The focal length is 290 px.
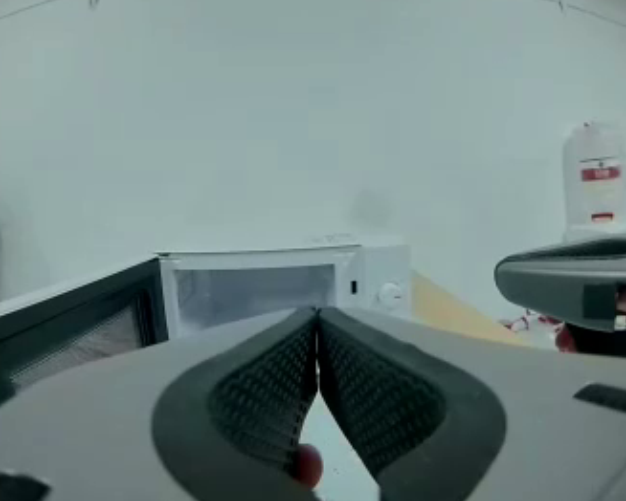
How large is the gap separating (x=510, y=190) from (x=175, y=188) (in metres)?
1.458

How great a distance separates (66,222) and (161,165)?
523mm

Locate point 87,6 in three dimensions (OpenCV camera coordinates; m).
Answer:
(-1.095, -1.061, 0.821)

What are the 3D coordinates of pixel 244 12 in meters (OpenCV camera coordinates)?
(-0.298, -0.975, 0.916)

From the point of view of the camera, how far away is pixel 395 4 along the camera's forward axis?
96.0 cm

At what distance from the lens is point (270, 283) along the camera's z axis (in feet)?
2.532

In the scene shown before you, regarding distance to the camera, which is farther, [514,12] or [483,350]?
[514,12]

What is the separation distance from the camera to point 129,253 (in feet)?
3.547

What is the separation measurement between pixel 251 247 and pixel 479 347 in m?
0.424

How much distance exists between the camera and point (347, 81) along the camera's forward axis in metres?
1.018

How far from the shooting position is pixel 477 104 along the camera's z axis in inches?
42.64

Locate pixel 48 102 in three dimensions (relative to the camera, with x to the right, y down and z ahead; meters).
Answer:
(-1.210, -0.582, 0.910)

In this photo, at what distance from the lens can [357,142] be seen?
107.0cm

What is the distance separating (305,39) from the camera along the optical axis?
966 millimetres

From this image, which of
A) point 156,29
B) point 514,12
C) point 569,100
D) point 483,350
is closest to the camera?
point 483,350

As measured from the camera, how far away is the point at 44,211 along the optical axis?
1.011 metres

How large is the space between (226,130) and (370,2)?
86.7cm

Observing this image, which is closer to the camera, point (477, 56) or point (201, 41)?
point (201, 41)

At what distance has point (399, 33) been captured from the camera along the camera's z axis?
990mm

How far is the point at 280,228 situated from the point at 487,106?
1080 mm

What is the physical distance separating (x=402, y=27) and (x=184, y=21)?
0.973m

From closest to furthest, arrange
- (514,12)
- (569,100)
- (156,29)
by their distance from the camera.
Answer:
(156,29)
(514,12)
(569,100)

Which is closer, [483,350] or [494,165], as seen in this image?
[483,350]
